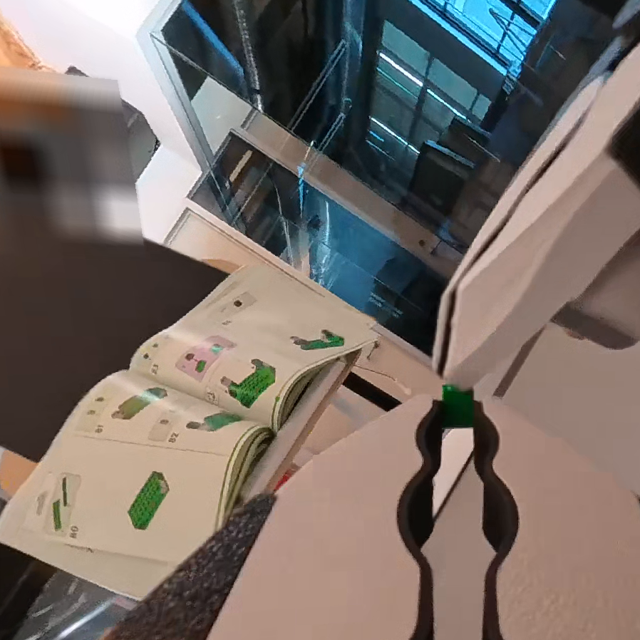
d_depth(the surface at (504, 26), the surface at (191, 41)): 1.2 meters
viewer distance to the surface at (298, 31): 5.7 meters
the surface at (298, 31) to the surface at (234, 164) dist: 1.7 meters
the surface at (191, 41) / the surface at (504, 26) distance: 2.8 meters
